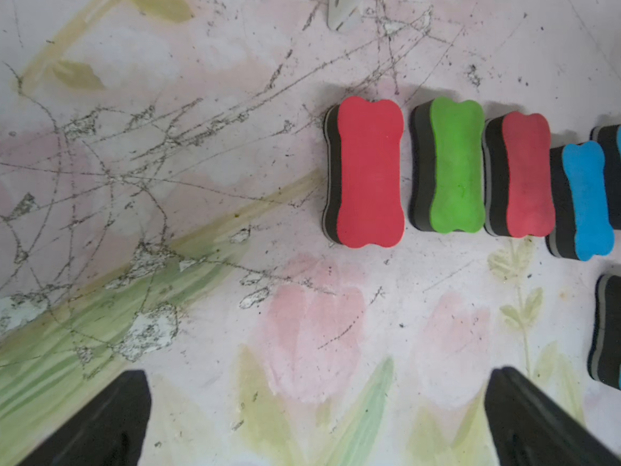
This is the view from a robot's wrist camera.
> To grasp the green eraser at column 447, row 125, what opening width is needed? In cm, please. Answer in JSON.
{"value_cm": 3.8}
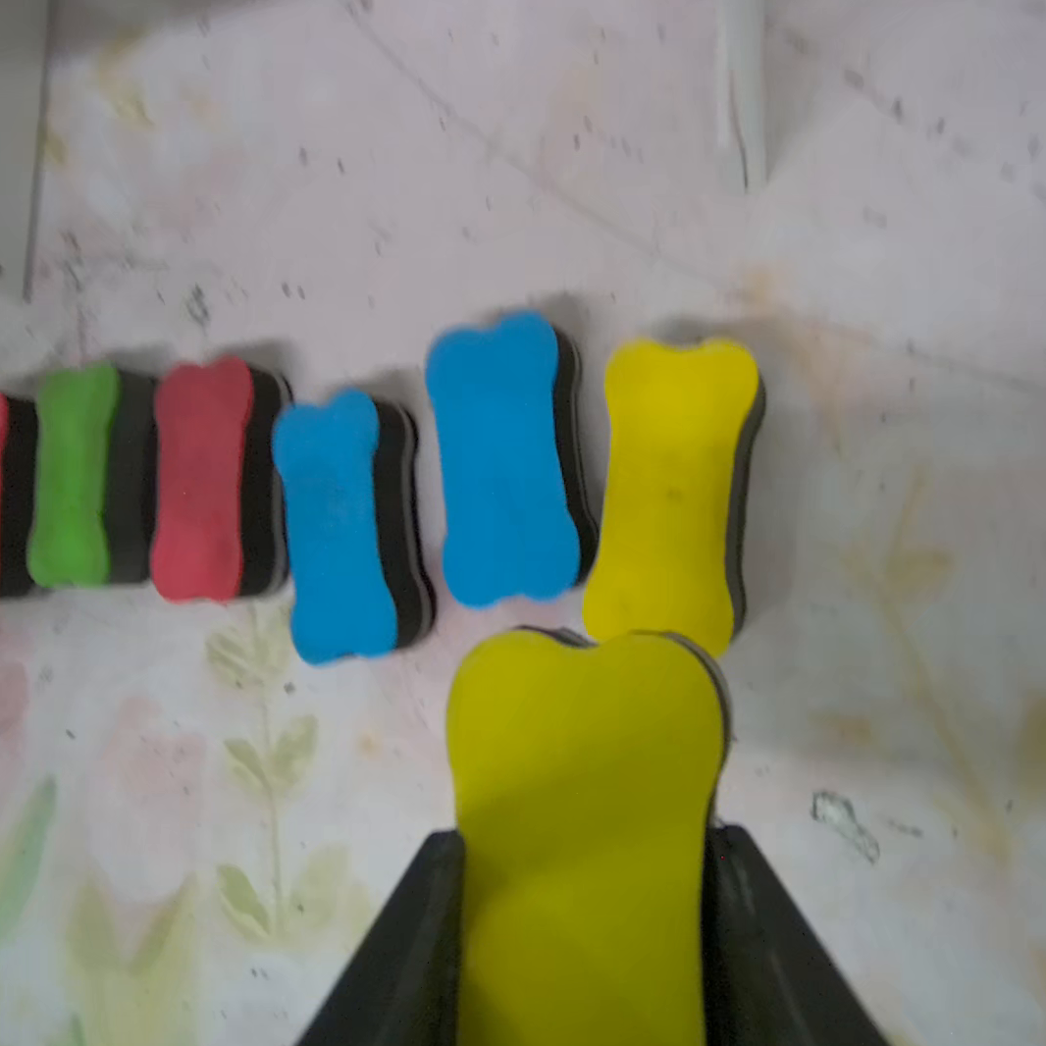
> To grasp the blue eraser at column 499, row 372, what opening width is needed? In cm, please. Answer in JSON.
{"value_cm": 3.7}
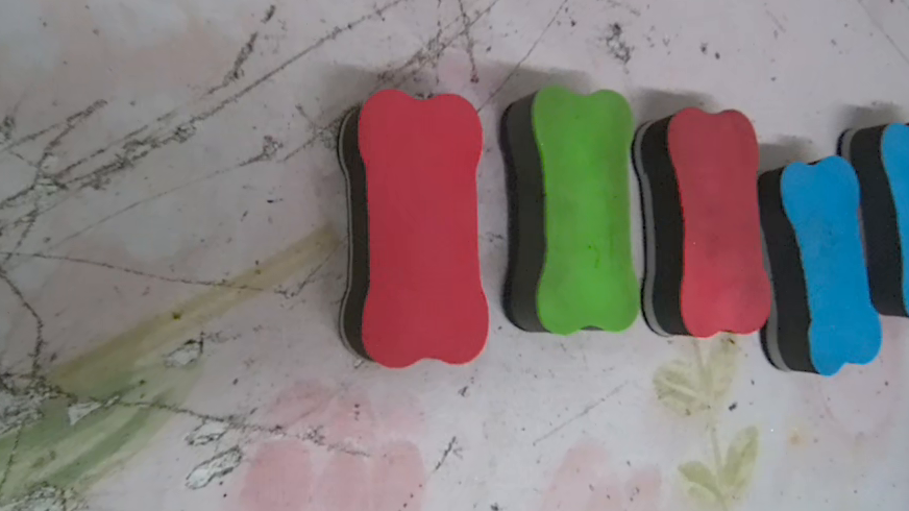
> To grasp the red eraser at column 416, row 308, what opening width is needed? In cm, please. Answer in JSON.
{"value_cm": 3.6}
